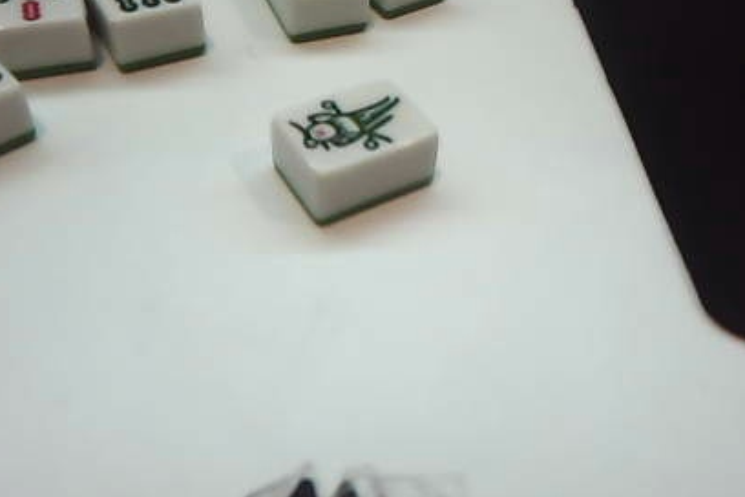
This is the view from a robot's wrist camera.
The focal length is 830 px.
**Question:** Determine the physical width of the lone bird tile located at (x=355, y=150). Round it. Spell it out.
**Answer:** five centimetres

